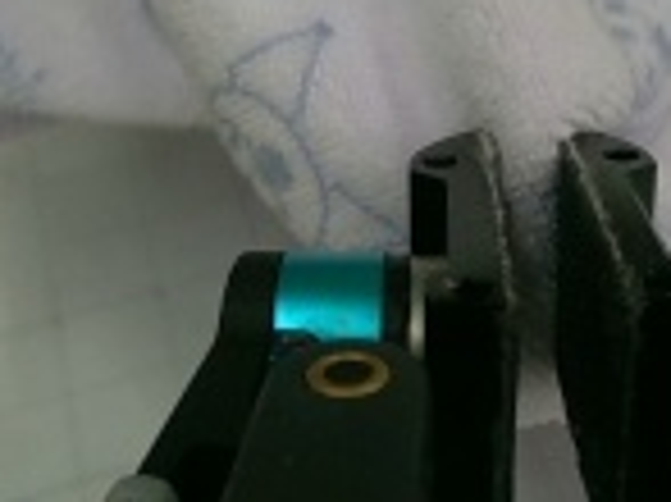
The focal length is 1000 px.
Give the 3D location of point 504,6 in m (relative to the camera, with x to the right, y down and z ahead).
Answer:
(0.023, -0.033, 0.130)

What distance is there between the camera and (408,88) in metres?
0.141

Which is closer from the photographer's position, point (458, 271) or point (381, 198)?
point (458, 271)

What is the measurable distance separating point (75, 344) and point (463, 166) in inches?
5.54

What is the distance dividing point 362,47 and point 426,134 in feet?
0.053

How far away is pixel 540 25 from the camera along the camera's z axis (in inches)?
5.07

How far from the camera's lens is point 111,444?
211mm

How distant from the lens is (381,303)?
0.087 meters

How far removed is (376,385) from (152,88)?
10.5 centimetres

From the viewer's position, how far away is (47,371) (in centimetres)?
22.1

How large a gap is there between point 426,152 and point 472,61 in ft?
0.083

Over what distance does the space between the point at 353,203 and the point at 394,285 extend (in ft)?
0.184

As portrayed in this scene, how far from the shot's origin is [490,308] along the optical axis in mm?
81

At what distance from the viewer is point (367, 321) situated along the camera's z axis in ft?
0.283

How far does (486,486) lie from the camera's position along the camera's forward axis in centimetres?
8.5

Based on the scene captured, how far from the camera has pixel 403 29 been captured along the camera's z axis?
14.2 cm

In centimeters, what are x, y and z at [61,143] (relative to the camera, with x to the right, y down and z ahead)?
(-6.8, -2.7, 25.4)

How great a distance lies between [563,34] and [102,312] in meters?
0.135

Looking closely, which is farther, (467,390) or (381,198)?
(381,198)

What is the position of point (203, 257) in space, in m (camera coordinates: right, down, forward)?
(-0.030, 0.001, 0.233)
